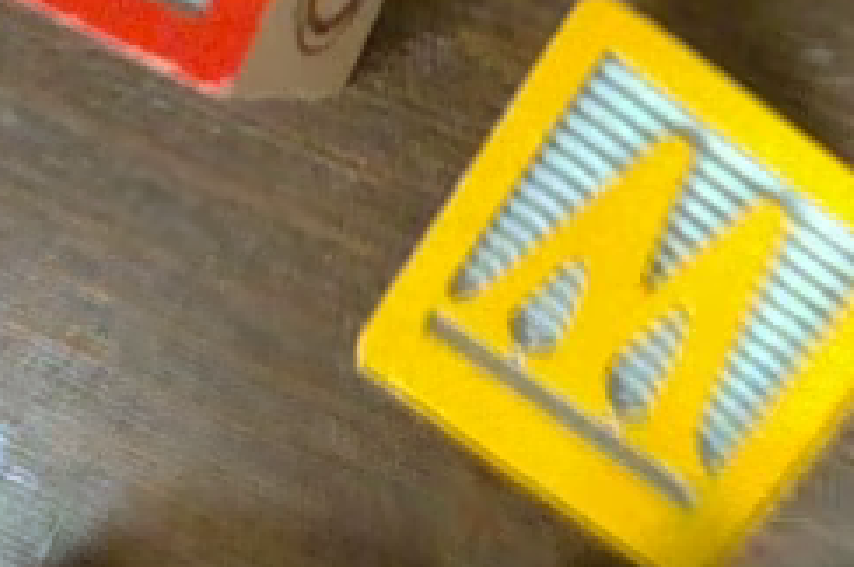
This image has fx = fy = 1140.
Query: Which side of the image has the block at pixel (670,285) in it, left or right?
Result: Right.
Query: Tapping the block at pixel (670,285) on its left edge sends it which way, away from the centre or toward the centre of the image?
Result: Away from the centre.
